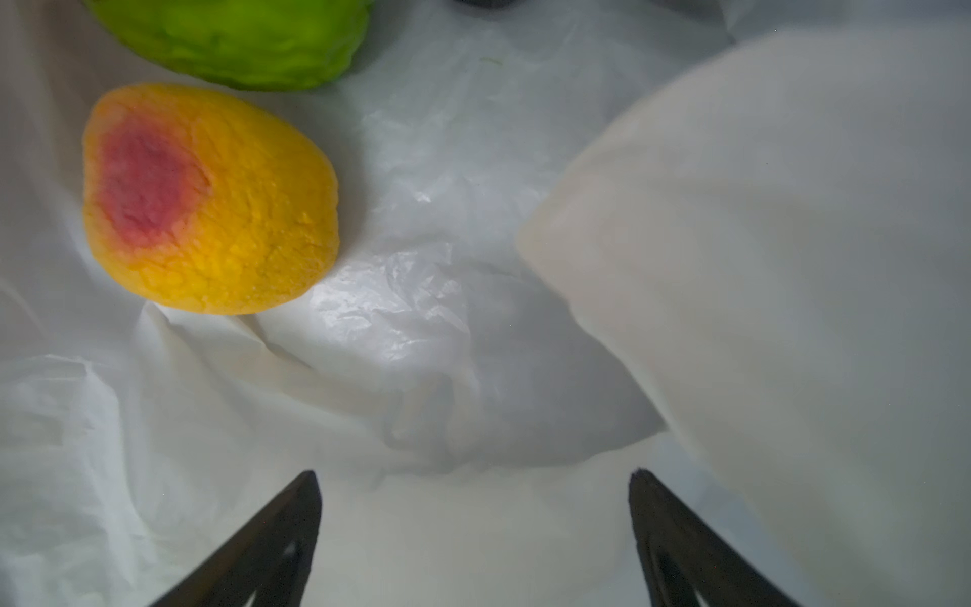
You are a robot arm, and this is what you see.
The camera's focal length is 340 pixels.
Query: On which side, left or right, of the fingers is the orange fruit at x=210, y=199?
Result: left
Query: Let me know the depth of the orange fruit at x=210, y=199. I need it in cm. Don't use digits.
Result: nine centimetres
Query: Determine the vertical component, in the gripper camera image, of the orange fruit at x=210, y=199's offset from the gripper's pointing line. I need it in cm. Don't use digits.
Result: seven centimetres up
